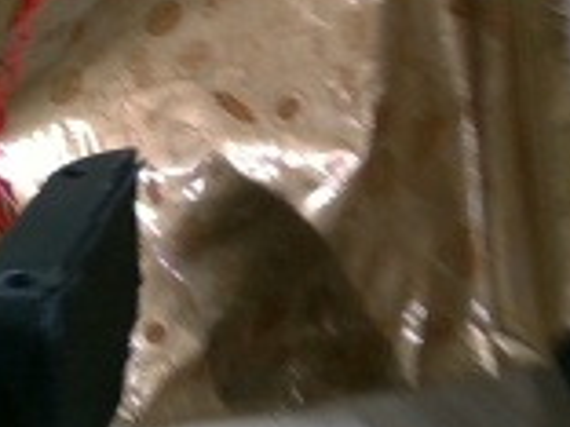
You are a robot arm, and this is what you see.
distance camera to the spot at 447,31 = 9.9 centimetres
real distance the spot at 432,330 to the spot at 308,392 = 2.2 centimetres
distance from the spot at 308,198 to the spot at 151,173 = 2.0 centimetres
